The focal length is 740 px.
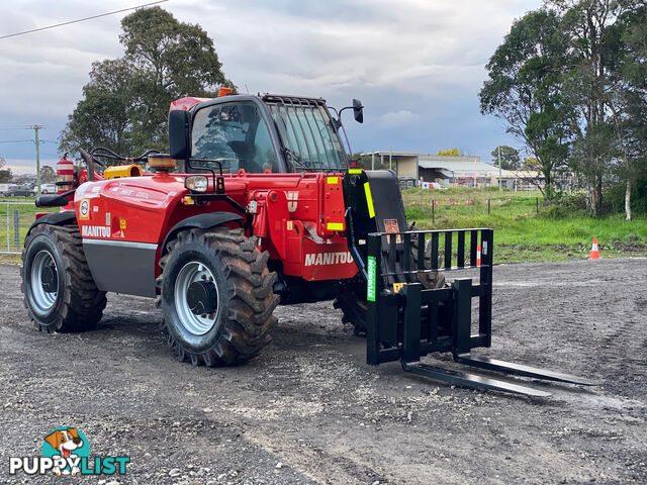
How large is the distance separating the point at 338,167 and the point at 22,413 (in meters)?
4.19

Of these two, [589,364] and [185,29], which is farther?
[185,29]

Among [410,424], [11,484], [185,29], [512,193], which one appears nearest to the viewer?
[11,484]

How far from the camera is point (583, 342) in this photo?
8.52 m

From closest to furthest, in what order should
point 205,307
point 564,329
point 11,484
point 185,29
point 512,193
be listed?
1. point 11,484
2. point 205,307
3. point 564,329
4. point 185,29
5. point 512,193

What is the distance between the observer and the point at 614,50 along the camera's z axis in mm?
29672

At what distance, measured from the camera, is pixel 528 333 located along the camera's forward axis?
355 inches

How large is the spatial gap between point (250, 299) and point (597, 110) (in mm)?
26420

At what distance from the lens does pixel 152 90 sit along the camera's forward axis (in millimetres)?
34344

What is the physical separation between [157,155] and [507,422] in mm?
4781

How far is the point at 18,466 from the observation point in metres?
4.58

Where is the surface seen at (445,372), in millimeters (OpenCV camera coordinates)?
(1057, 1127, 6387)

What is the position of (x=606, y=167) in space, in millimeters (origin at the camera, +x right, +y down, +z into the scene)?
(10815, -2883, 28172)

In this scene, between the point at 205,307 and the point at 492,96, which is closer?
the point at 205,307

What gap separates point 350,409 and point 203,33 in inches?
1304

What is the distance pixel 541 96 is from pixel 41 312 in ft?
94.9

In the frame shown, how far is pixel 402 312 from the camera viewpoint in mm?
6656

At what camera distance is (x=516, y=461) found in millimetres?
4629

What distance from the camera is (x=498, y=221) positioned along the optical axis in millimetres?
27109

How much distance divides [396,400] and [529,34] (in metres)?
32.4

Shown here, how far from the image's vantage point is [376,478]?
4355 mm

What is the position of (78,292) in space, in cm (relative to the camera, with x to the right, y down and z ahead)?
(-294, 60, 882)

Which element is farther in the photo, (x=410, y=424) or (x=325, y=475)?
(x=410, y=424)
